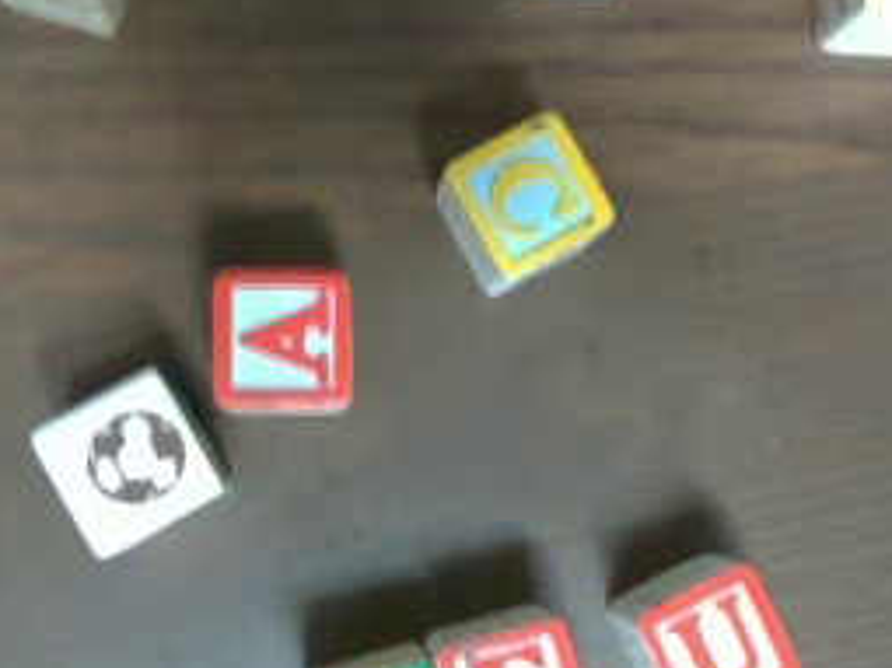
<question>How much jaw opening does the yellow-faced cube seen at (x=522, y=204) require, in meters?</question>
<answer>0.034</answer>
<question>Tell me the distance between the camera and the yellow-faced cube seen at (x=522, y=204). In meters, please.</question>
<answer>0.258</answer>
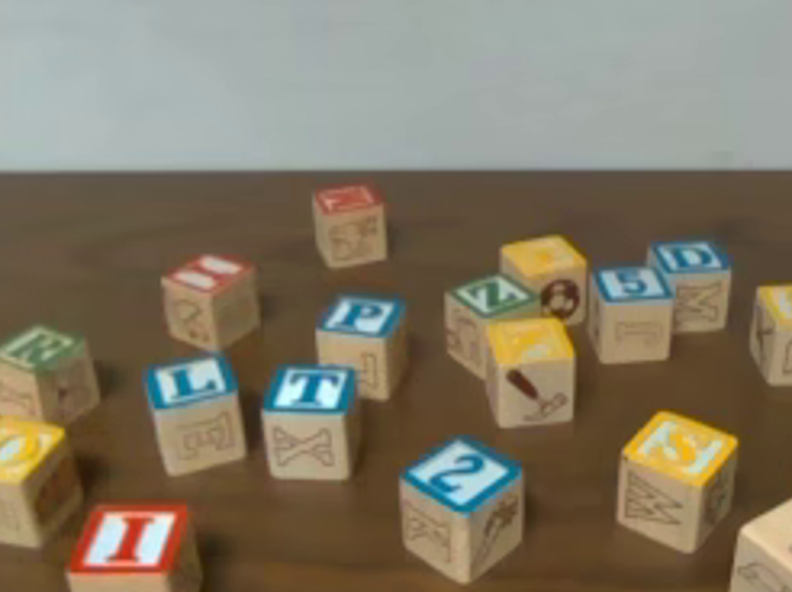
<question>Tell me the distance between the camera and the yellow-faced cube seen at (x=674, y=497). In meters, please.</question>
<answer>0.340</answer>
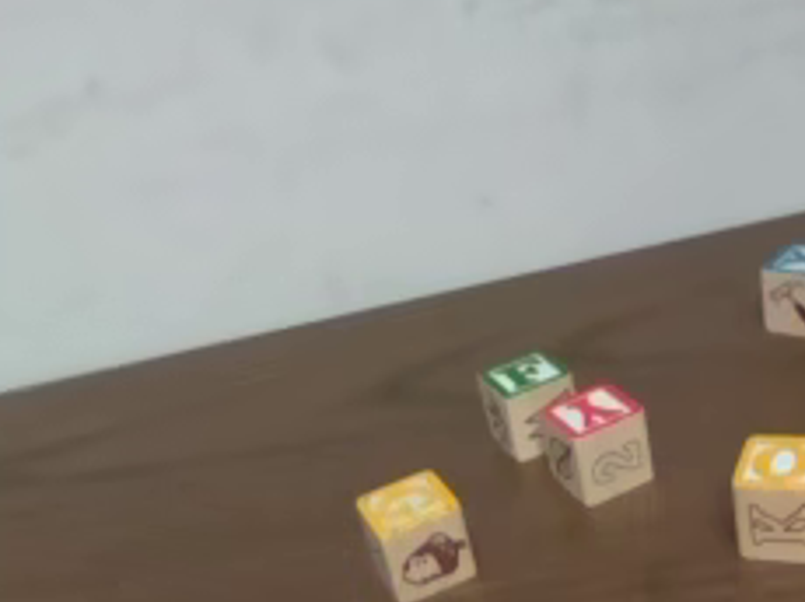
<question>Tell me the distance between the camera and the yellow-faced cube seen at (x=411, y=512). In meters, please.</question>
<answer>0.387</answer>
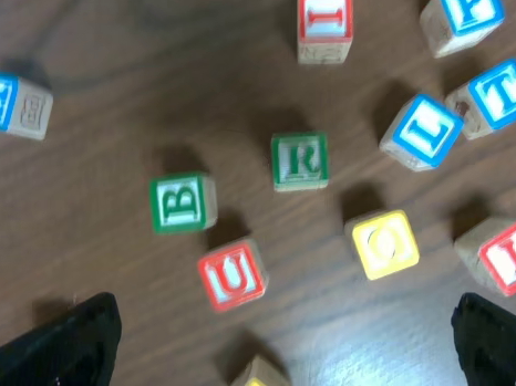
<question>Tell me the distance between the camera and the white-faced cube seen at (x=463, y=13). In meters, please.</question>
<answer>0.195</answer>
